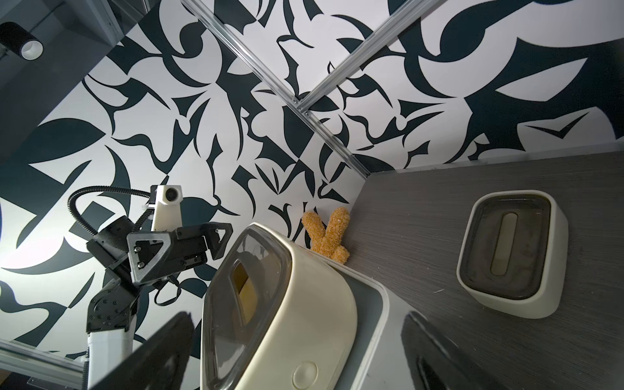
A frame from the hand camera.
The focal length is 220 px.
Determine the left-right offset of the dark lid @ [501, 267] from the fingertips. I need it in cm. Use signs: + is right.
+34
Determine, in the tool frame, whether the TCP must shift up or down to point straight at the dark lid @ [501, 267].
down
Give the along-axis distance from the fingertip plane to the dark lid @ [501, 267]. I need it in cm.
22
